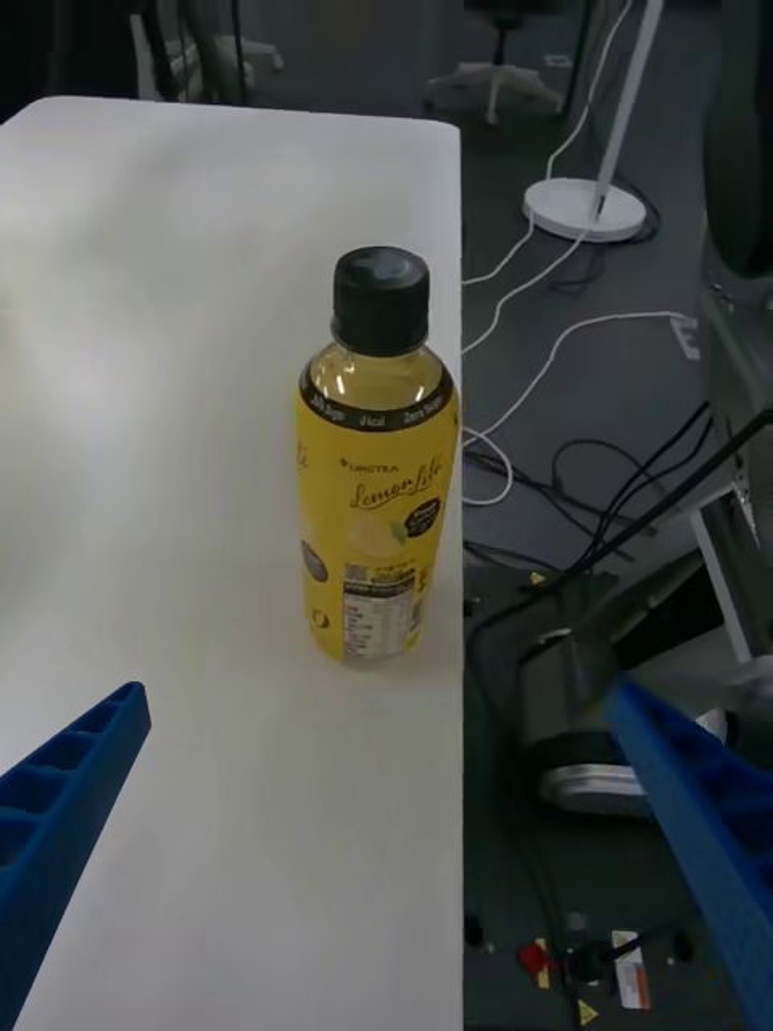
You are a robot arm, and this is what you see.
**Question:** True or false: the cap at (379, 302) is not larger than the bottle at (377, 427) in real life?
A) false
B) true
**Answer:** B

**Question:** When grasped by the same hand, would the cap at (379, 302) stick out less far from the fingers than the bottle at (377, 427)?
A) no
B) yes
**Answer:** B

